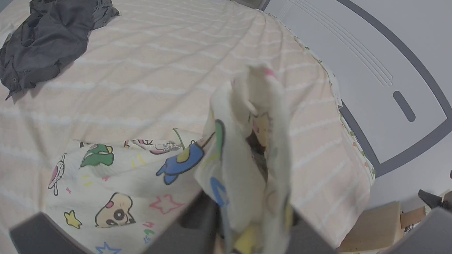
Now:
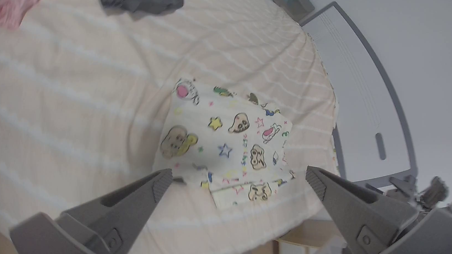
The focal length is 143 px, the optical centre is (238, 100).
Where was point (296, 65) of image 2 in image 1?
[262, 54]
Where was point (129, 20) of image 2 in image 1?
[30, 98]
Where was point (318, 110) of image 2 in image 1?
[309, 98]
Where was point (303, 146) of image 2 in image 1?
[303, 160]
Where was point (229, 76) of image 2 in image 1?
[142, 115]
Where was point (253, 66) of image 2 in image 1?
[187, 82]
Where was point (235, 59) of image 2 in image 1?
[154, 85]
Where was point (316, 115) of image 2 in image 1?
[310, 105]
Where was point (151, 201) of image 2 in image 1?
on the gripper
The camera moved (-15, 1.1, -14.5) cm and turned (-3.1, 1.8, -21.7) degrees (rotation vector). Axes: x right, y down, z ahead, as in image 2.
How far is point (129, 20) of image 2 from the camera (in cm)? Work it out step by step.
Match in image 1: (30, 98)
Lens distortion: too large to triangulate
Estimated depth ≈ 23.4 cm
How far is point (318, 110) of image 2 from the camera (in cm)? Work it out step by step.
Match in image 1: (309, 98)
Lens distortion: too large to triangulate
Estimated depth ≈ 59.7 cm
